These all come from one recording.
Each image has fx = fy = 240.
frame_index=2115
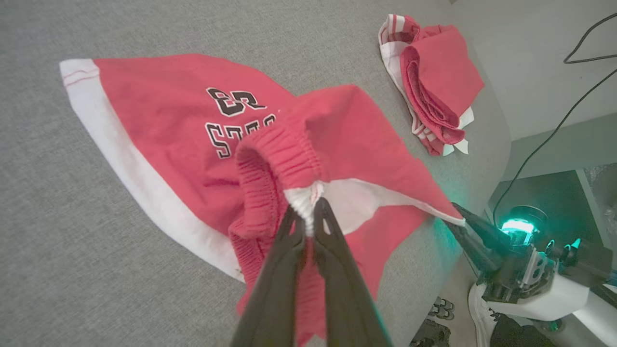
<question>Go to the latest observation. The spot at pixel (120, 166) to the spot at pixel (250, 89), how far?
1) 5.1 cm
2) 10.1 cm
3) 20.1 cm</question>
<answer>2) 10.1 cm</answer>
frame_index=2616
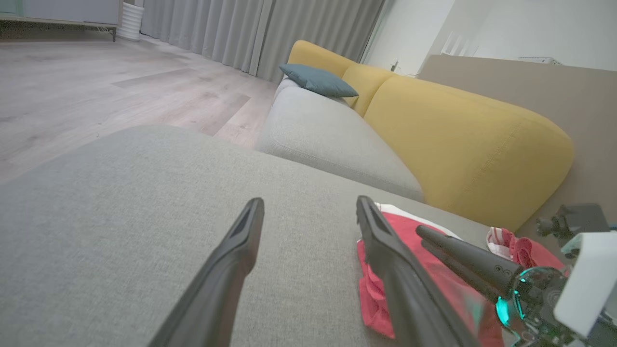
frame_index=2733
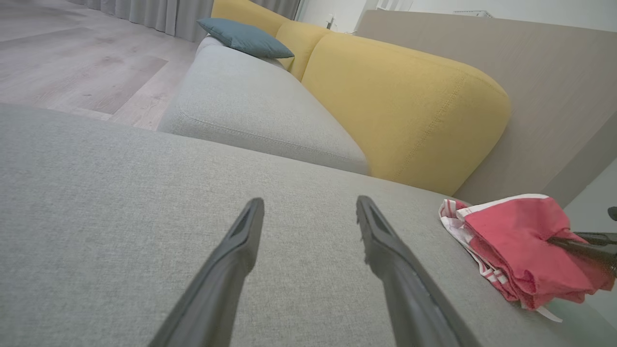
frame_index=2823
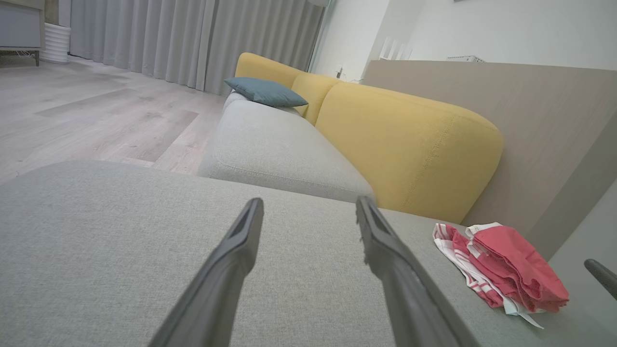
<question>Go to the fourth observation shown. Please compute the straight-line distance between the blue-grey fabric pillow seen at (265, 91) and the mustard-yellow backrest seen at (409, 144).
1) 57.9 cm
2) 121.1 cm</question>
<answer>2) 121.1 cm</answer>
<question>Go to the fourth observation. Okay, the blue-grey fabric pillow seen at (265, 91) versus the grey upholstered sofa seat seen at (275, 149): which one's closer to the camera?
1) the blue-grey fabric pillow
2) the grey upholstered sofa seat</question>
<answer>2) the grey upholstered sofa seat</answer>
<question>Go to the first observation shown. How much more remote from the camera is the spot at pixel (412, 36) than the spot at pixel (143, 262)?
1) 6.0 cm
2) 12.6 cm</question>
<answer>2) 12.6 cm</answer>
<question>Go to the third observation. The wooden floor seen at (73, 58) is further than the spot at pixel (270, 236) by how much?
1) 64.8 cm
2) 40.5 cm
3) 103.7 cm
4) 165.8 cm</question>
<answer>3) 103.7 cm</answer>
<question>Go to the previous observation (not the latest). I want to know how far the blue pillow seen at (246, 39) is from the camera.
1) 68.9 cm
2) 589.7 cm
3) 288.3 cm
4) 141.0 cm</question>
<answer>4) 141.0 cm</answer>
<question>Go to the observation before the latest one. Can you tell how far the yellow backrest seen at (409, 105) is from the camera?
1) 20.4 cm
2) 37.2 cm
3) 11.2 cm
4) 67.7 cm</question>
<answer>4) 67.7 cm</answer>
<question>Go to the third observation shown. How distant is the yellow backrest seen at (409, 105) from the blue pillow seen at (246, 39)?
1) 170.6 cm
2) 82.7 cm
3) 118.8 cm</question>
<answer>3) 118.8 cm</answer>
